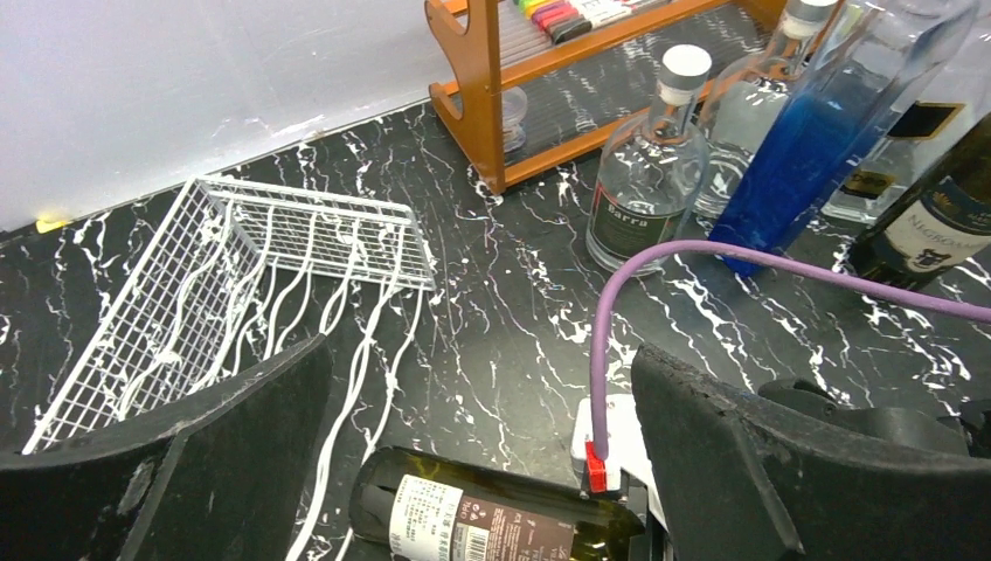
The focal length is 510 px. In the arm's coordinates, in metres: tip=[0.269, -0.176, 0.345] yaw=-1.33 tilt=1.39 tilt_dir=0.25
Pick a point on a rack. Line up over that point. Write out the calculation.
Rack: at (472, 23)
Where the gripper would land: (496, 476)
Offset right in the picture: about -0.015 m
Offset up in the picture: about 0.339 m
Picture right, in the arm's axes = (cos(yaw), sin(yaw)) = (cos(-1.33), sin(-1.33)) = (0.238, -0.971)
Picture up, in the arm's axes = (-sin(yaw), cos(yaw)) = (0.971, 0.238)
Move = offset right * picture right + offset up * picture up = -0.015 * (0.238, -0.971) + 0.339 * (0.971, 0.238) = (0.326, 0.095) m
New position = tip + move = (0.269, -0.176) + (0.326, 0.095) = (0.595, -0.081) m
Distance to move = sqrt(0.326^2 + 0.095^2) = 0.340 m
Lined up before the move (within 0.02 m)? 0.340 >= 0.02, so no
